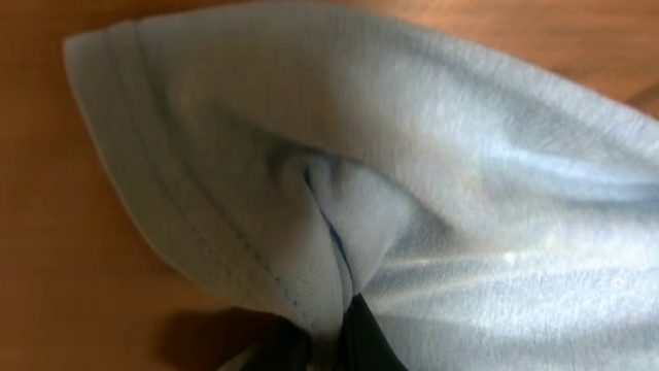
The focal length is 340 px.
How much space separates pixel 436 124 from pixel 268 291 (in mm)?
64

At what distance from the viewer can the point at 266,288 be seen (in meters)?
0.10

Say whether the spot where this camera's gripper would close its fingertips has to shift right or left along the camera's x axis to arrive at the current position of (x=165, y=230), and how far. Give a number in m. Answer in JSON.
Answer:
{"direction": "left", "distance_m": 0.044}

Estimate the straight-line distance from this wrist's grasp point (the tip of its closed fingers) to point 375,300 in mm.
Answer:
15

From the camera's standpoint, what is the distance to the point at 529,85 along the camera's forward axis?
8.2 centimetres

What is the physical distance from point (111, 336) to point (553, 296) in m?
0.14

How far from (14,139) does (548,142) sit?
0.14 m

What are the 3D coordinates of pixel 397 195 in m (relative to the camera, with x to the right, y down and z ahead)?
(0.018, 0.002, 0.090)

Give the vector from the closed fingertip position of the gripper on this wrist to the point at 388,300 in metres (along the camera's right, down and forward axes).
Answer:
(0.018, 0.000, 0.004)

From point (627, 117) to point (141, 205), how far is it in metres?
0.13

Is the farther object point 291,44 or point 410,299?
point 410,299

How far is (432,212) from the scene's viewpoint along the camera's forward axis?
91 mm

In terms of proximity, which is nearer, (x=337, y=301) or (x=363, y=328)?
(x=363, y=328)

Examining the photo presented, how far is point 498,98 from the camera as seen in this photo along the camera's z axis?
8.3 cm

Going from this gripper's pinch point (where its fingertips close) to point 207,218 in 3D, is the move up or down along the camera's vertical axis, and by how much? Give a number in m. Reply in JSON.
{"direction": "up", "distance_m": 0.025}

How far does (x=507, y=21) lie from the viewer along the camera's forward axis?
8.1 cm

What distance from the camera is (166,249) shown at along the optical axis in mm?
92

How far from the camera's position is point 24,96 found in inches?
3.16

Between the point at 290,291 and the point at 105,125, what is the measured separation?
64 mm

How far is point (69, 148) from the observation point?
0.275ft

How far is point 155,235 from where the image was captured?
0.09 meters

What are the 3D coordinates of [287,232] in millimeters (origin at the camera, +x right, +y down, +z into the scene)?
(-11, 12, 90)

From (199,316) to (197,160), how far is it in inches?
1.88

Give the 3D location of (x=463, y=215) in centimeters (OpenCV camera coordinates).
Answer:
(3.6, 0.8, 9.1)
